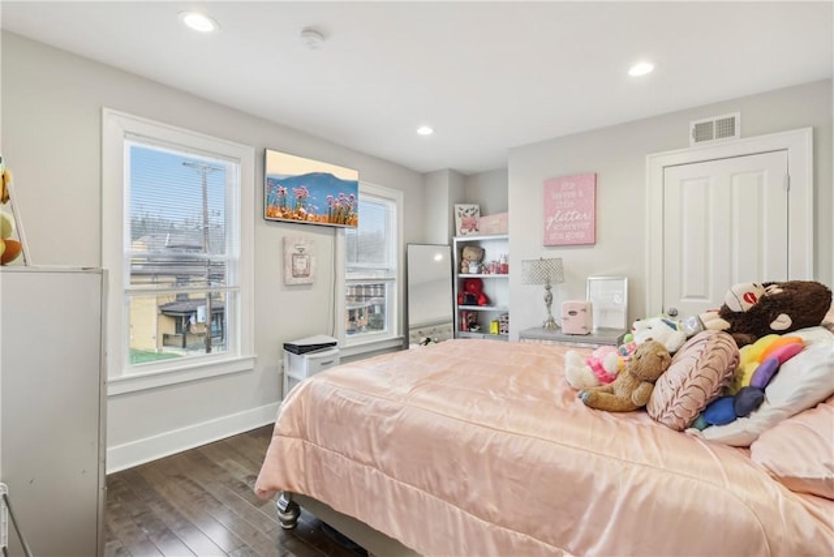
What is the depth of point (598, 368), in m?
1.57
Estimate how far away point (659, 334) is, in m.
1.50
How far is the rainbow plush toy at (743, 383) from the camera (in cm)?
110.7
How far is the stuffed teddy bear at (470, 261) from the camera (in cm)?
476.6
